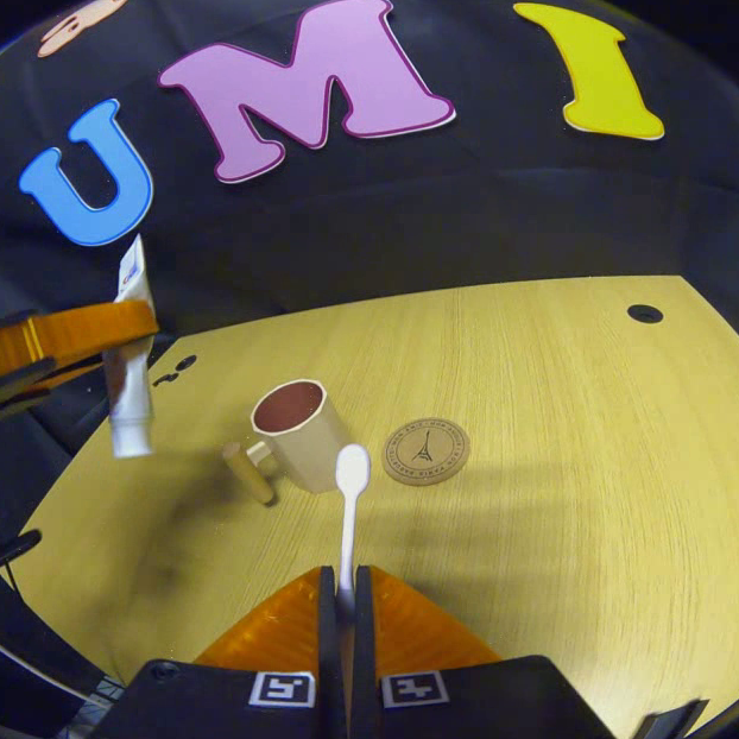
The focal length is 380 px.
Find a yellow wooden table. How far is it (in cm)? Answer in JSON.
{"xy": [578, 466], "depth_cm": 28.9}
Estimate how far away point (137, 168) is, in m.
0.449
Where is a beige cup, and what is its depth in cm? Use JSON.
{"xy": [297, 430], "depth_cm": 32.6}
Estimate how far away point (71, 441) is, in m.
0.987
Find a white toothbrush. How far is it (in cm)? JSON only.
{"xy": [351, 486], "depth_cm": 15.6}
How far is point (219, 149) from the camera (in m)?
0.423
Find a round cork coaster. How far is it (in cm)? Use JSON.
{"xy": [425, 450], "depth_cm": 37.3}
